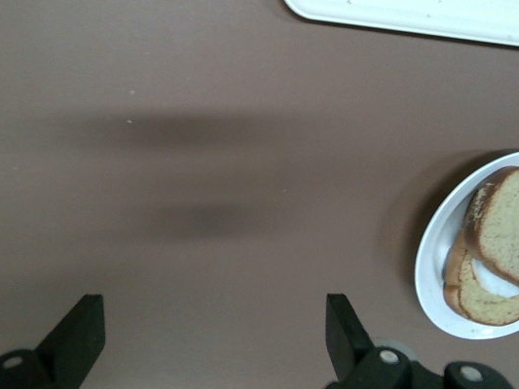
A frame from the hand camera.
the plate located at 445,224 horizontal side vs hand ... right
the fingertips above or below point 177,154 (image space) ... below
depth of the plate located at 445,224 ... 0.395 metres
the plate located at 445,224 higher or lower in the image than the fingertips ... higher
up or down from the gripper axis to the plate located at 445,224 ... down
